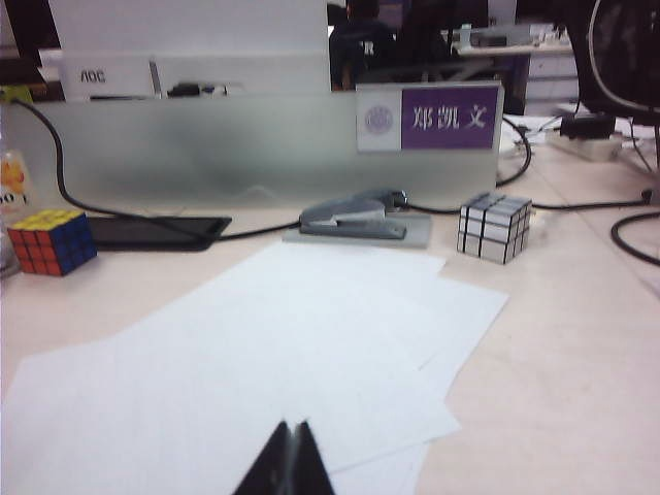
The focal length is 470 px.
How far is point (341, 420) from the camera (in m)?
0.316
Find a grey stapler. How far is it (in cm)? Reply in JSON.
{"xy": [356, 217], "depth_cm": 57.3}
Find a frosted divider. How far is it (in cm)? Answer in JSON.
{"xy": [206, 143], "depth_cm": 67.4}
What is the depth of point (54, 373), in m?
0.377
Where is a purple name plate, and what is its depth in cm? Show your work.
Location: (429, 118)
Edge pixels: (356, 117), (500, 116)
Apparent span = √((500 - 356)² + (117 - 116)²) = 144 px
Physical span ≈ 18.3 cm
Distance = focal length · physical span / apparent span = 470 · 18.3 / 144 = 59.7 cm
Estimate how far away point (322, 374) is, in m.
0.358
